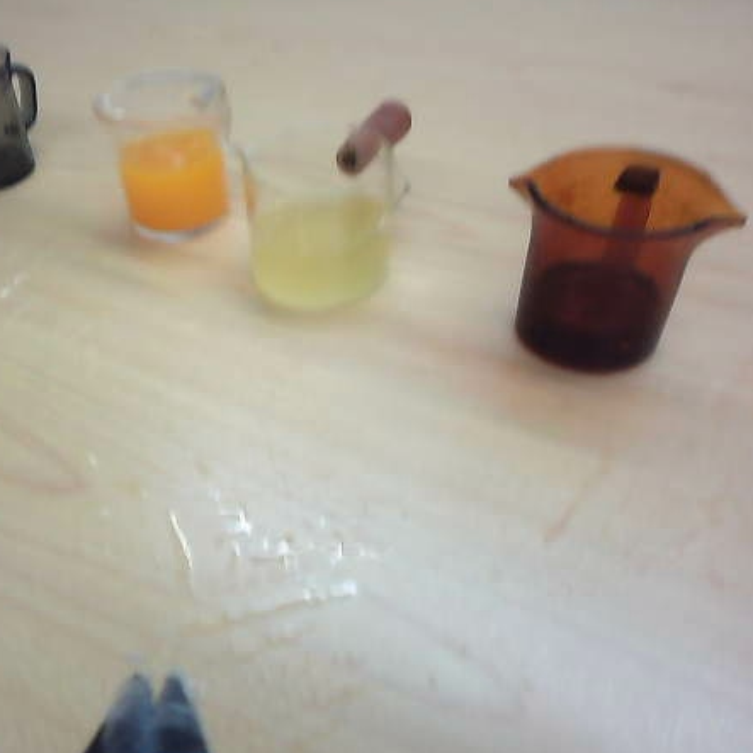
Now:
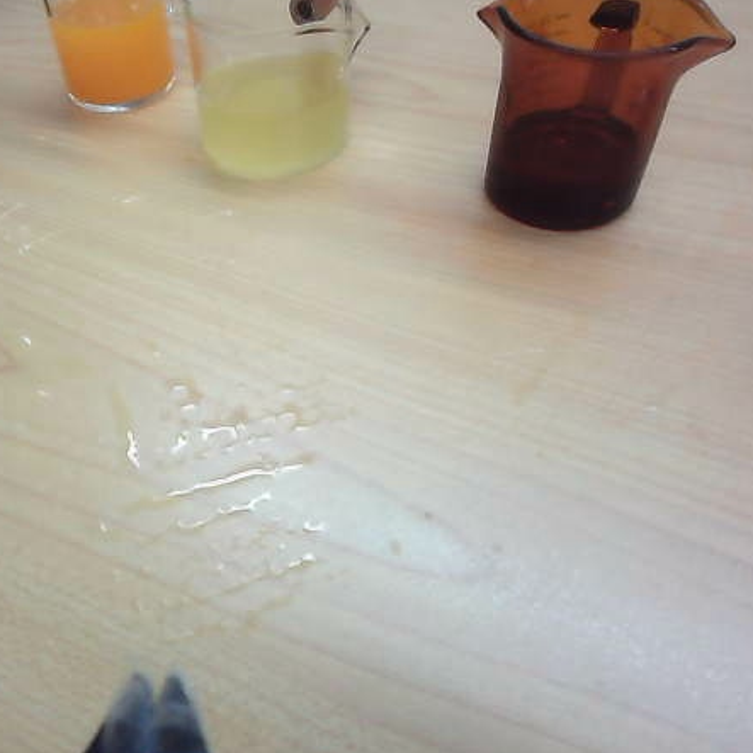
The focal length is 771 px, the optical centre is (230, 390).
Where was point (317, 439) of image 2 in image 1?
[359, 570]
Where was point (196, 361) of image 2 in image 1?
[247, 488]
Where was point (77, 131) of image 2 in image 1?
[139, 258]
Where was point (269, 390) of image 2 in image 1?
[314, 519]
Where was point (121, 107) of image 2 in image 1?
[179, 236]
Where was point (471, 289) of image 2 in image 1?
[502, 427]
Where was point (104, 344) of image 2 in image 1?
[163, 467]
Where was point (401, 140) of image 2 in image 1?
[437, 276]
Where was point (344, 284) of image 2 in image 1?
[384, 417]
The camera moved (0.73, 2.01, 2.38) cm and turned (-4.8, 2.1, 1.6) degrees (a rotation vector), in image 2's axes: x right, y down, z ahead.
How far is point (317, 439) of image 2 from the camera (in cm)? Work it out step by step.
Match in image 1: (359, 570)
Lens distortion: small
Corrected for the turn = (359, 570) rotated by (4.8, -2.1, -1.6) degrees = (332, 499)
Parallax in y = 499 - 439 = 60 px
Pixels from centre = 499 - 390 = 109 px
Depth = (focal length · move down - pixels from centre · move ahead) / parallax = (771 · 2.01 - 109 · 2.38) / 60 = (1549.71 - 259.42) / 60 = 1290.29 / 60 = 21.5 cm
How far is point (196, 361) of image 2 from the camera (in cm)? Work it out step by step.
Match in image 1: (247, 488)
Lens distortion: small
Corrected for the turn = (247, 488) rotated by (4.8, -2.1, -1.6) degrees = (221, 423)
Parallax in y = 423 - 361 = 62 px
Pixels from centre = 423 - 390 = 33 px
Depth = (focal length · move down - pixels from centre · move ahead) / parallax = (771 · 2.01 - 33 · 2.38) / 62 = (1549.71 - 78.54) / 62 = 1471.17 / 62 = 23.7 cm
